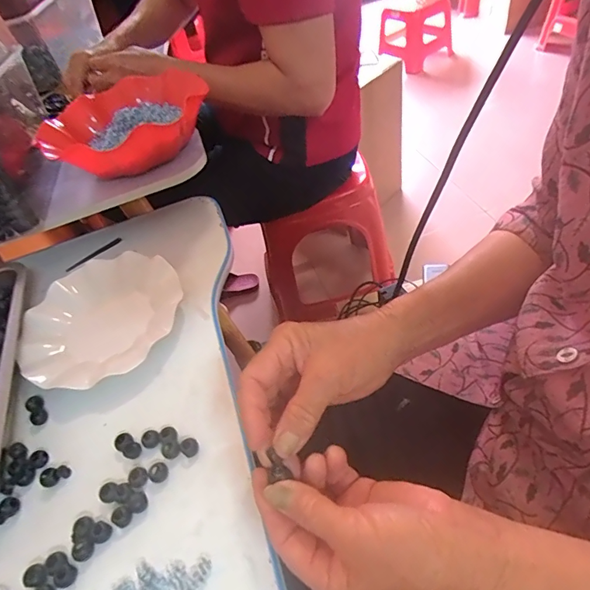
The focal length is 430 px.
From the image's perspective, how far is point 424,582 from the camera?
8.80 inches

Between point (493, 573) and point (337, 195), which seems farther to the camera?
point (337, 195)

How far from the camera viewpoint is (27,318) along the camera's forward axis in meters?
0.476

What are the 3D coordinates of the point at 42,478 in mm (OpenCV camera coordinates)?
(-214, 155, 362)

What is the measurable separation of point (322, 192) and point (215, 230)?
0.403 meters

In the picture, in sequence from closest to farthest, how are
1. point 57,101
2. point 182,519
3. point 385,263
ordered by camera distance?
1. point 182,519
2. point 57,101
3. point 385,263

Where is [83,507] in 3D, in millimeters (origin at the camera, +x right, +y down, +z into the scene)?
(-175, 176, 353)

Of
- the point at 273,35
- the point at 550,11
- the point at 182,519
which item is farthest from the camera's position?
the point at 550,11

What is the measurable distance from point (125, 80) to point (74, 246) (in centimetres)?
25.1

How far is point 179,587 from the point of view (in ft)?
0.987

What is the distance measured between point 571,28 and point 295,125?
2.045 m

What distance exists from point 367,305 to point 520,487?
50.7 cm

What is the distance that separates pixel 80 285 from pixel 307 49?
45.1 cm

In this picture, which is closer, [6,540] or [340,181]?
[6,540]

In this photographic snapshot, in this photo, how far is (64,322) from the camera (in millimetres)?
495

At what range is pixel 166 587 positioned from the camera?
0.994ft

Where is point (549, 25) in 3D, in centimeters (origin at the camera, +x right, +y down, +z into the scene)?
(123.0, -130.1, 206.4)

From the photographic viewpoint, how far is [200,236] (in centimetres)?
56.2

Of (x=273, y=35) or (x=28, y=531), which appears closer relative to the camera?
(x=28, y=531)

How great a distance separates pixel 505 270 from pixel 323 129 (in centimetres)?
53.9

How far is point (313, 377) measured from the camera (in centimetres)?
28.9

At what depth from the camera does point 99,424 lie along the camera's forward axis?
40.5 cm

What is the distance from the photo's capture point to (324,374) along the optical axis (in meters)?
0.288
